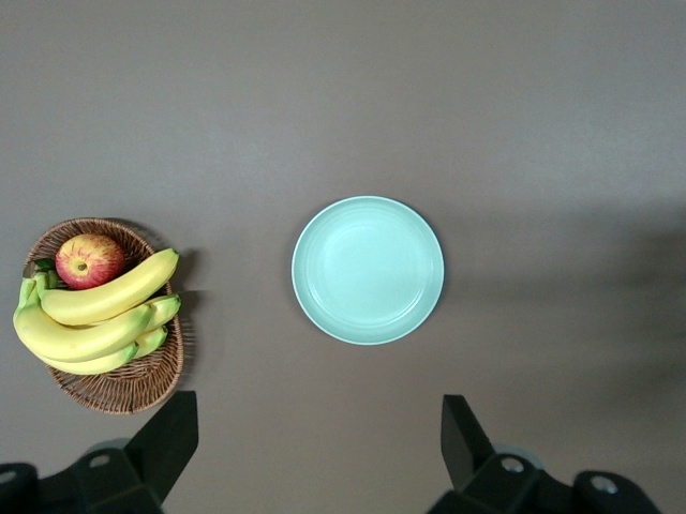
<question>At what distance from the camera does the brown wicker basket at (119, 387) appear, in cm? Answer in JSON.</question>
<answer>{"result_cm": 59.9}</answer>
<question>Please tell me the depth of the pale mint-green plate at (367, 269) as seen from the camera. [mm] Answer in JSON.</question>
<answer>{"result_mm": 563}</answer>
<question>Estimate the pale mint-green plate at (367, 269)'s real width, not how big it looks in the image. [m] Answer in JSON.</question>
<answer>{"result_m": 0.200}</answer>
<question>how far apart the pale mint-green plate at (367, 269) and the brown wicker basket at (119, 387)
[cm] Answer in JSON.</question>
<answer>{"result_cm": 39.8}</answer>
